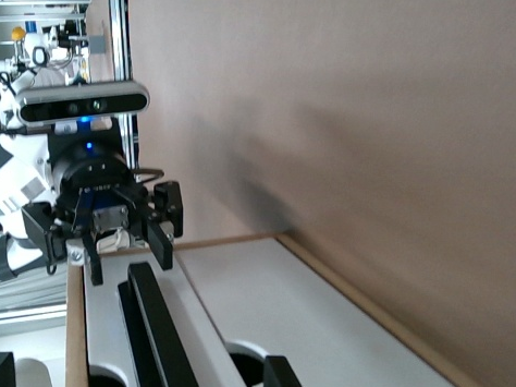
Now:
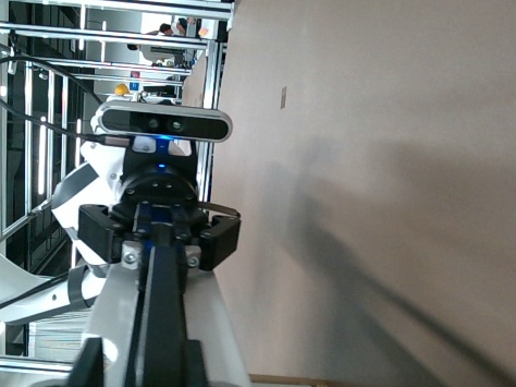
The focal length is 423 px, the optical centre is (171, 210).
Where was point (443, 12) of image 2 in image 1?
out of view
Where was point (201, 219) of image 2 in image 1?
moved
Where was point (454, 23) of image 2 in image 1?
out of view
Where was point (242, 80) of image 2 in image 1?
out of view
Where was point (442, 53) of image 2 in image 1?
out of view
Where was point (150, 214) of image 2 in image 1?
moved
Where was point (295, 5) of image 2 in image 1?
out of view
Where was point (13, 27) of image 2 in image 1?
out of view
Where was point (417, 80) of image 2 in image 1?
out of view
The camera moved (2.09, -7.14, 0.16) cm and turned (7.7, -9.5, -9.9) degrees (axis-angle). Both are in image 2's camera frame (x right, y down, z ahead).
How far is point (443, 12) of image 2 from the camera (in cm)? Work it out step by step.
Match in image 1: out of view, so can't triangulate
Depth: about 25.8 cm
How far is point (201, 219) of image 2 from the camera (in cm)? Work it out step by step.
Match in image 1: it moved, so can't triangulate
Depth: about 27.3 cm
